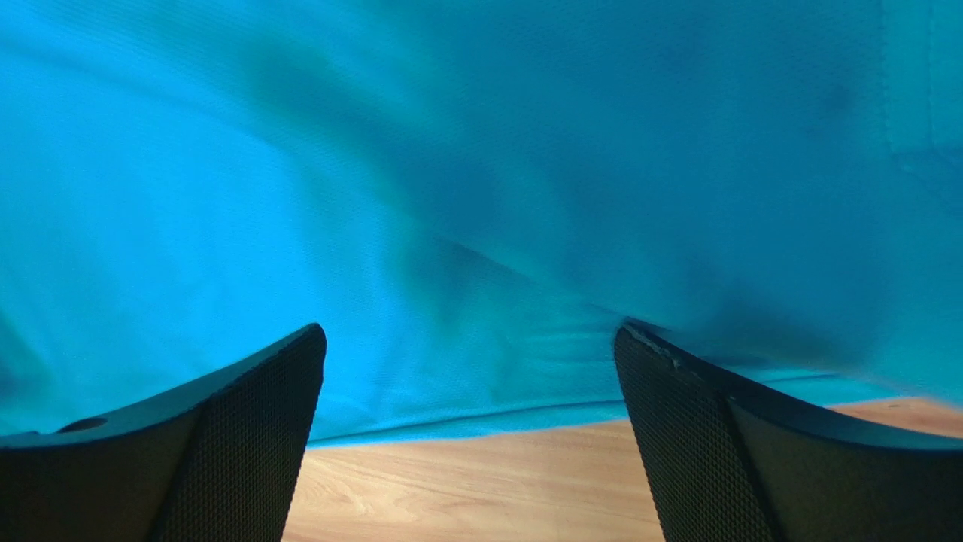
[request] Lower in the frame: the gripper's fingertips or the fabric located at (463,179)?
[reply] The gripper's fingertips.
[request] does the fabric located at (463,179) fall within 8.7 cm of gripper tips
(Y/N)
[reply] Y.
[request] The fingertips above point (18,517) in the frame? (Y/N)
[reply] Y.
